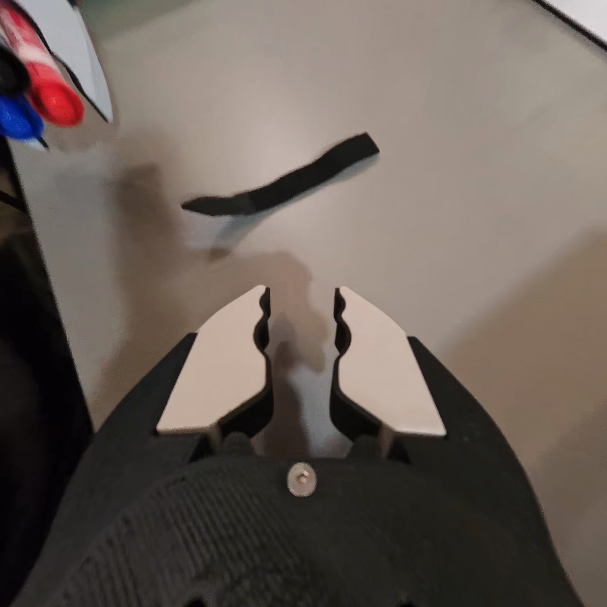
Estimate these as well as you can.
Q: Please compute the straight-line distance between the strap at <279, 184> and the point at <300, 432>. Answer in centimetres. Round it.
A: It's about 18 centimetres.
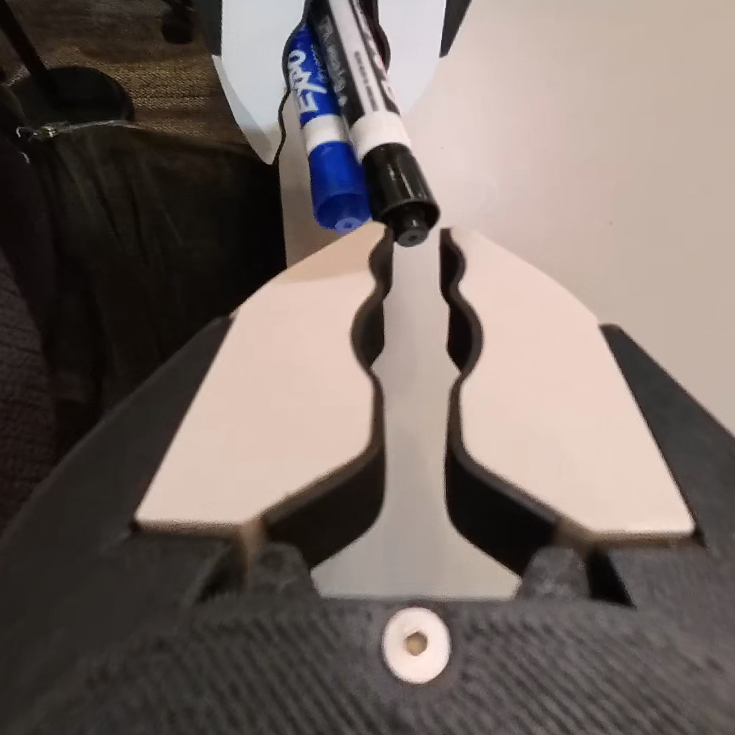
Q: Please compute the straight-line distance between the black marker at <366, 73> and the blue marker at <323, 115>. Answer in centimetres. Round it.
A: It's about 2 centimetres.
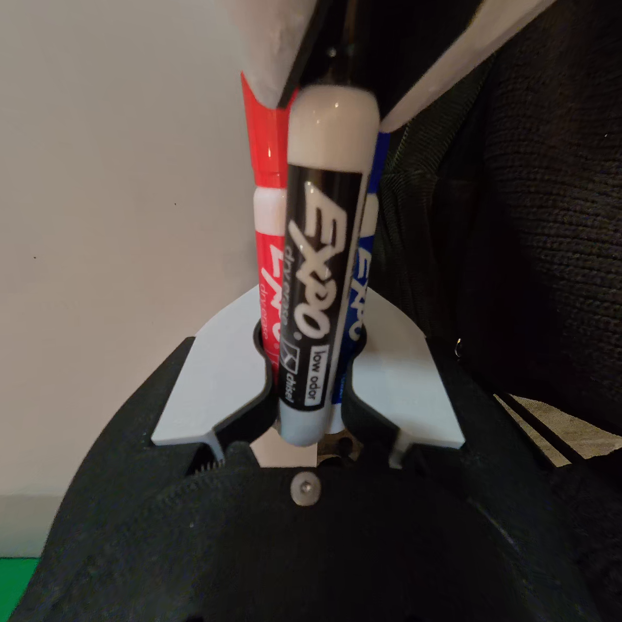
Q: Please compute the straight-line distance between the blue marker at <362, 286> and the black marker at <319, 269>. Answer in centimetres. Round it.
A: It's about 3 centimetres.
